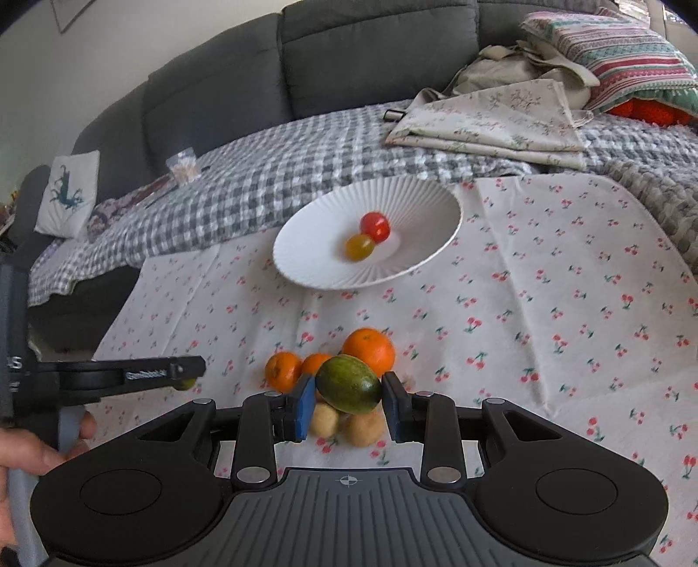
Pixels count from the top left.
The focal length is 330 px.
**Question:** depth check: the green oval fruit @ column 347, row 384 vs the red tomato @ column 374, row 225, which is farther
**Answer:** Looks like the red tomato.

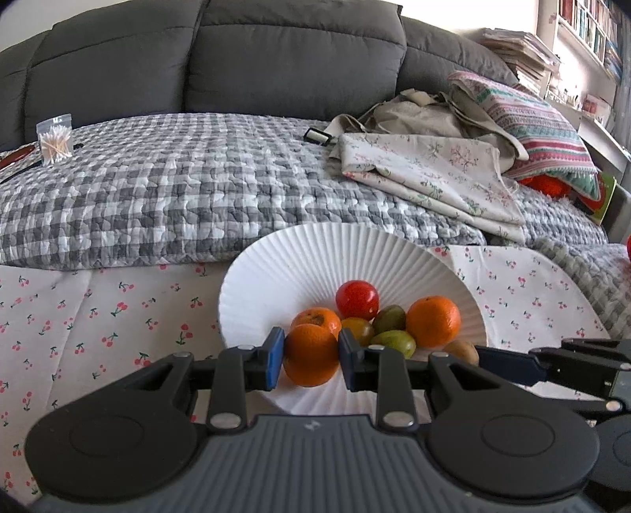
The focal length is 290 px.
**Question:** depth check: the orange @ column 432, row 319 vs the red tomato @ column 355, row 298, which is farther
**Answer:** Looks like the red tomato.

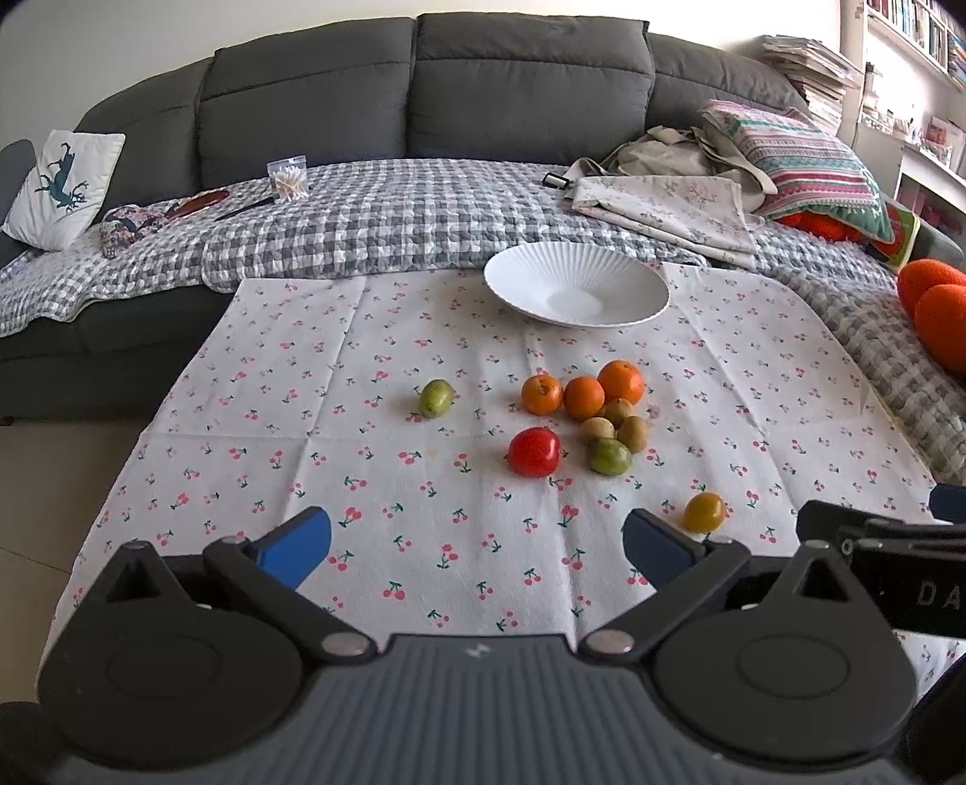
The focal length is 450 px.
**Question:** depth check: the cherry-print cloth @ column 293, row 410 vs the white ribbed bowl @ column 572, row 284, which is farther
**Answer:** Looks like the white ribbed bowl.

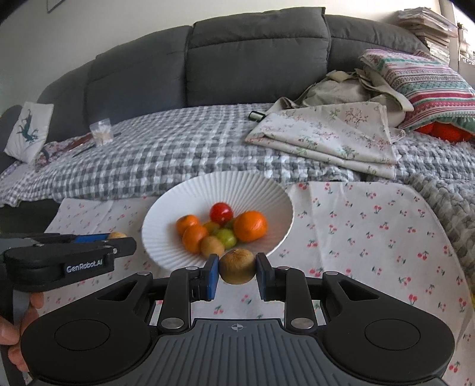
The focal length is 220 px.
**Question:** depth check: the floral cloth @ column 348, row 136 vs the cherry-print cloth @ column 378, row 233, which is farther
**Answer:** Looks like the floral cloth.

